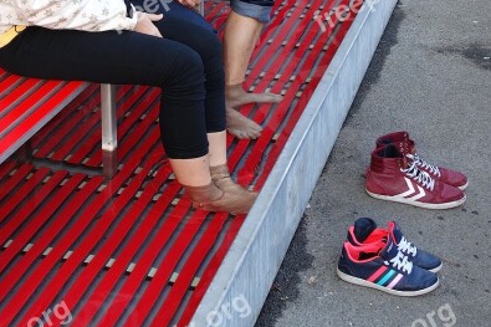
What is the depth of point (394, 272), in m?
2.90
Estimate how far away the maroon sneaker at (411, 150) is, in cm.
344.9
